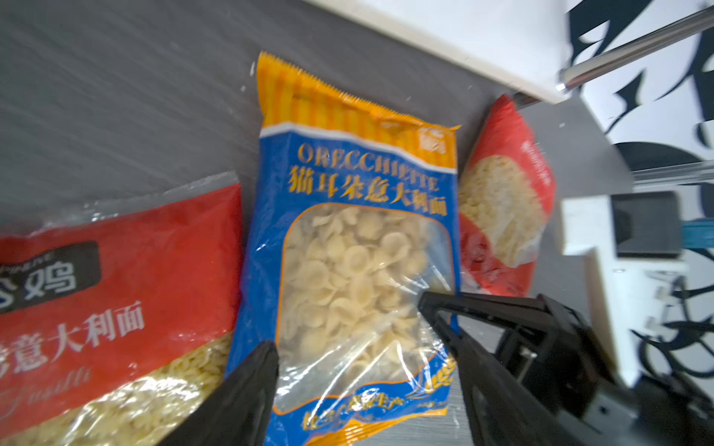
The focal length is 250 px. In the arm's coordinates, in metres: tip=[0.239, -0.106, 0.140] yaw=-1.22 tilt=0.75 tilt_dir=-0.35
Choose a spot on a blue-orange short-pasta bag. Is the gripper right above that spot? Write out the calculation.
Blue-orange short-pasta bag: pixel (355, 251)
Spot straight below the gripper: (304, 308)
Offset right in the picture ≈ 0.035 m
Offset up in the picture ≈ 0.032 m
Picture right, in the arm's axes = (cos(yaw), sin(yaw)) = (cos(-1.22), sin(-1.22)) = (0.344, -0.939)
Picture up, in the arm's axes = (-sin(yaw), cos(yaw)) = (0.939, 0.344)
Move = offset right * picture right + offset up * picture up = 0.035 * (0.344, -0.939) + 0.032 * (0.939, 0.344) = (0.042, -0.022) m
Goal = tip + move = (0.239, -0.106) + (0.042, -0.022) = (0.281, -0.128) m
Length of the move = sqrt(0.042^2 + (-0.022)^2) = 0.047 m
Lined up (within 0.02 m)? 0.047 >= 0.02, so no
